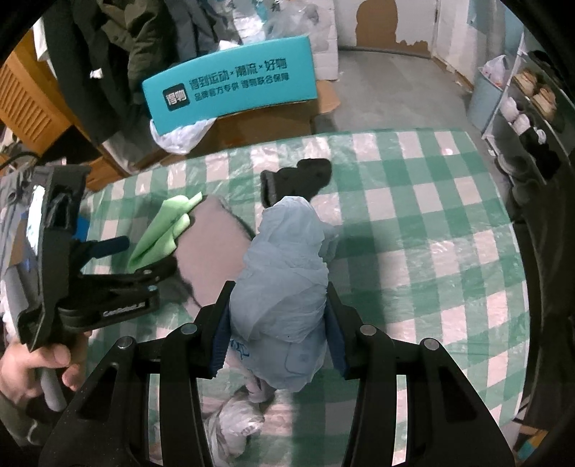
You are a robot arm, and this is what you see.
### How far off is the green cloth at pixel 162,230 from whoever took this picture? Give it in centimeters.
It's roughly 21.0 cm from the lens.

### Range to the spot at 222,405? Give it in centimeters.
Its depth is about 16.5 cm.

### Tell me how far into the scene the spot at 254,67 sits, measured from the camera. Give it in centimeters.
Roughly 32.1 cm from the viewpoint.

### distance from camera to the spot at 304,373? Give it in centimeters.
I'd say 8.9 cm.

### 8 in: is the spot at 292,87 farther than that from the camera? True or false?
True.

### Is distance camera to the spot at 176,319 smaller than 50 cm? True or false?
True.

